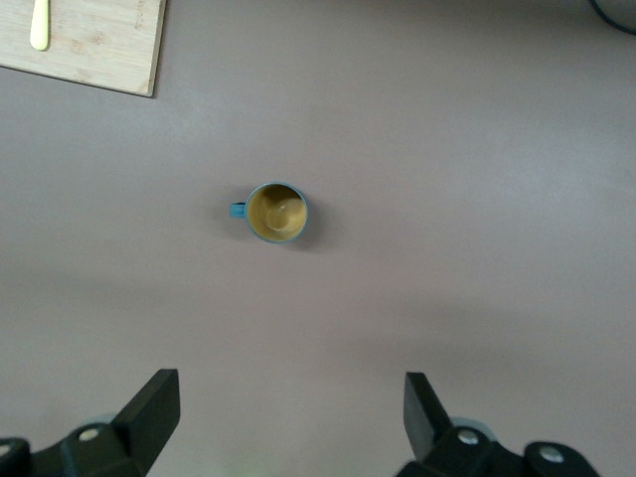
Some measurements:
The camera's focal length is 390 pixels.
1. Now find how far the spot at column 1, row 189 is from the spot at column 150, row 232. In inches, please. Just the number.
9.4
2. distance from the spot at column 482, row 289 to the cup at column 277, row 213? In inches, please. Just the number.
13.9
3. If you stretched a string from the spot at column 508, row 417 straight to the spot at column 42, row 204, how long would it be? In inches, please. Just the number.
33.2
